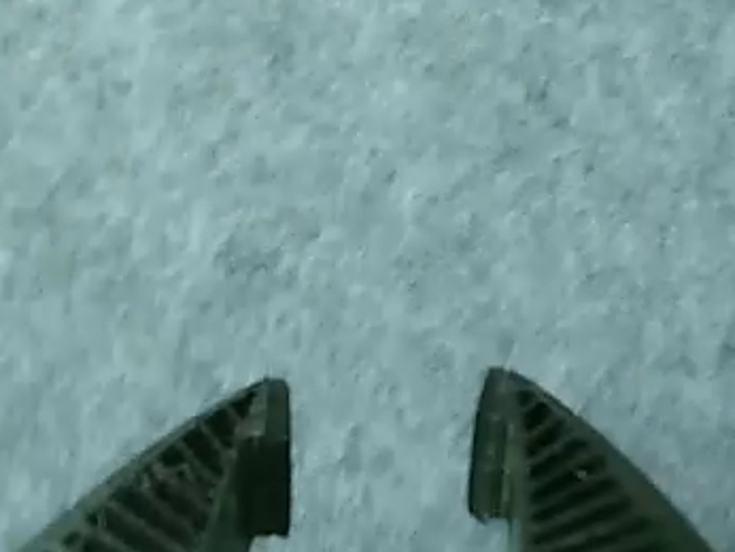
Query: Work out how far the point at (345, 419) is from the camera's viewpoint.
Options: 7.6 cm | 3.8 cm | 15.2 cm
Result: 15.2 cm
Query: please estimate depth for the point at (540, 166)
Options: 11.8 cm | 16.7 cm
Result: 16.7 cm
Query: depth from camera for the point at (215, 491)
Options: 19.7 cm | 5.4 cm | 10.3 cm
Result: 10.3 cm
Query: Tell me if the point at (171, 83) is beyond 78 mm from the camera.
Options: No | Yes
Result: Yes
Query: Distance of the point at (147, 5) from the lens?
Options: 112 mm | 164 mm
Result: 164 mm
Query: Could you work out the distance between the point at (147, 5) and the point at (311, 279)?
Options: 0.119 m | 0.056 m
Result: 0.056 m
